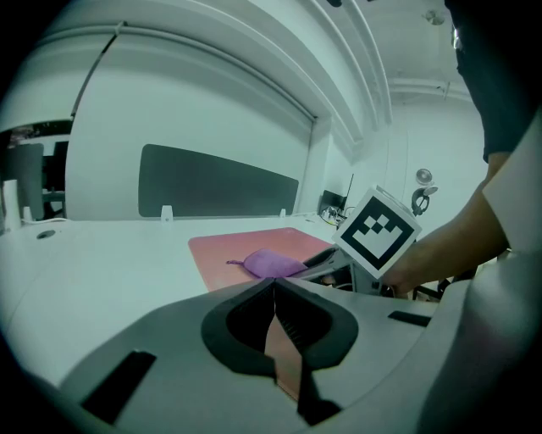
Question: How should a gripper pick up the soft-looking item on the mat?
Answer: Close the jaws gently around its raised middle and lift it straight up.

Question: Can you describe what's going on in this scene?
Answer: A gripper with dark jaws faces a white table, where a purple, soft-looking item lies on a pink mat. To the right, a person's arm reaches in beside a white cube with a black-and-white square marker, which seems to be attached to another device. Behind the table are a grey divider panel and pale walls.

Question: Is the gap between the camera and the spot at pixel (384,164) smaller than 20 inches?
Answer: nope

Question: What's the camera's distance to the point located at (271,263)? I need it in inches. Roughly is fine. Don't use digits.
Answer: nine inches

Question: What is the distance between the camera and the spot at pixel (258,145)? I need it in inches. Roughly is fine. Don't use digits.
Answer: thirty-three inches

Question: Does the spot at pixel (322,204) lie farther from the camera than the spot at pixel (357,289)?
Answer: yep

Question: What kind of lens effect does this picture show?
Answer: It has a wide fisheye look, with curved lines and dark, rounded corners.

